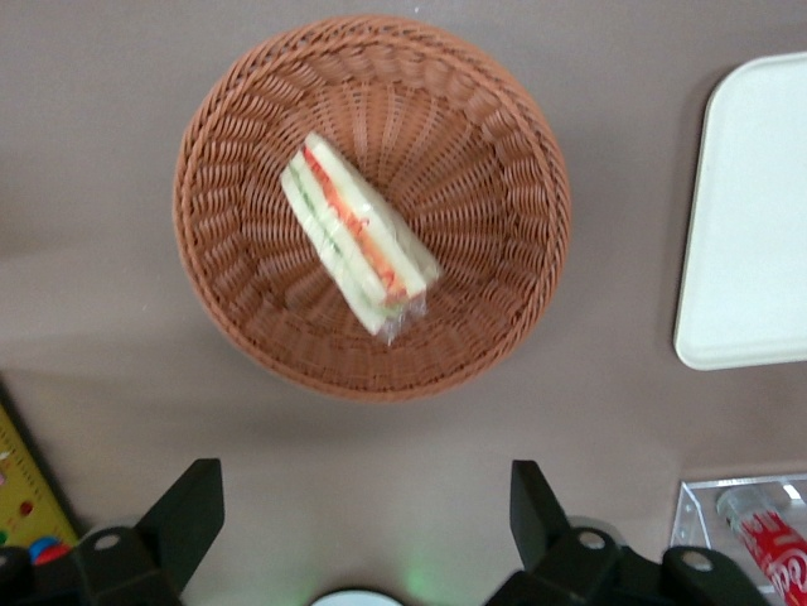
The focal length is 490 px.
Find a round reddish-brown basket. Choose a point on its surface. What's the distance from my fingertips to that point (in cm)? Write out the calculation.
Where the fingertips would meet: at (370, 466), depth ≈ 16.3 cm
Round reddish-brown basket: at (505, 138), depth ≈ 35.1 cm
Forward = object depth - fingertip depth = 35.1 - 16.3 = 18.8 cm
Right of the fingertips ≈ 8.3 cm
Down from the fingertips ≈ -17.6 cm
Straight-line distance = sqrt(forward^2 + right^2 + down^2) = sqrt(18.8^2 + 8.3^2 + (-17.6)^2) = 27.1 cm
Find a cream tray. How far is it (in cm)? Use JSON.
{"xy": [749, 215], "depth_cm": 40.8}
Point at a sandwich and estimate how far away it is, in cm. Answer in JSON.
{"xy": [359, 235], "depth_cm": 31.8}
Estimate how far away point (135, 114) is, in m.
0.38
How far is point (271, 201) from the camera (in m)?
0.39
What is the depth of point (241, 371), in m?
0.48
